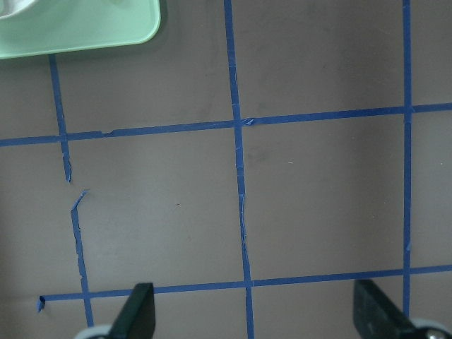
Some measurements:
Estimate how far the mint-green rectangular tray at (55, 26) sits to the left or right of the gripper tips. Report lengths in mm. Answer: 243 to the left
Would the mint-green rectangular tray remain out ahead of the end effector after it moves 100 mm forward? Answer: yes
by how far is the mint-green rectangular tray above or below the gripper axis in the wrist cam image
Report lengths in mm. Answer: 220 up
